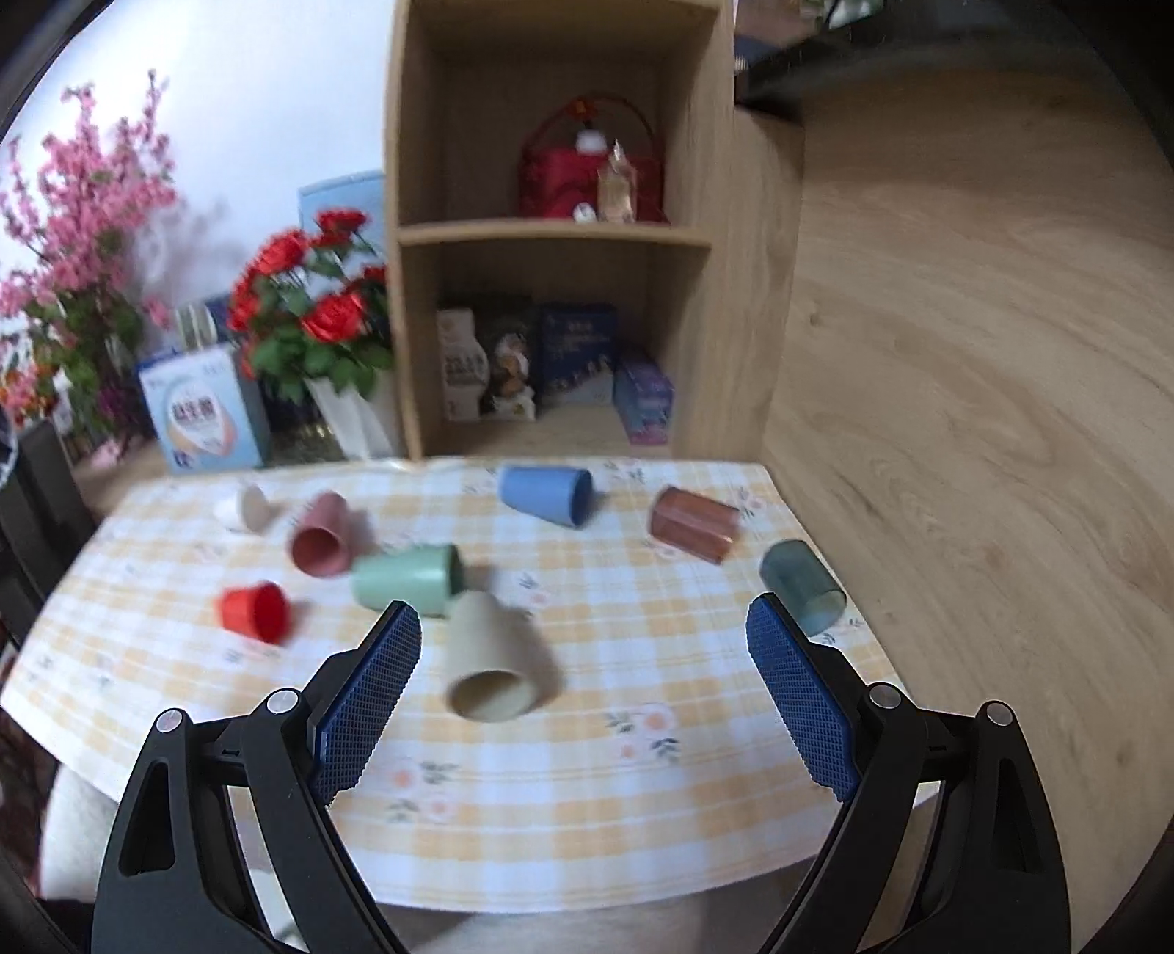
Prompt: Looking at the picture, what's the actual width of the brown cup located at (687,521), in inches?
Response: 2.6 in

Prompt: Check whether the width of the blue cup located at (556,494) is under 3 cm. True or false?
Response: false

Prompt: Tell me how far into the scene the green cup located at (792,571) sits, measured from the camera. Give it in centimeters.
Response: 42.4 cm

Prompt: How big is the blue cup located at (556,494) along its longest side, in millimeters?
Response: 118 mm

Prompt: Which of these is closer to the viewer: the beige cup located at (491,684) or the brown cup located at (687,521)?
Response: the beige cup

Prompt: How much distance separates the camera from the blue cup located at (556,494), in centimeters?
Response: 53.0 cm

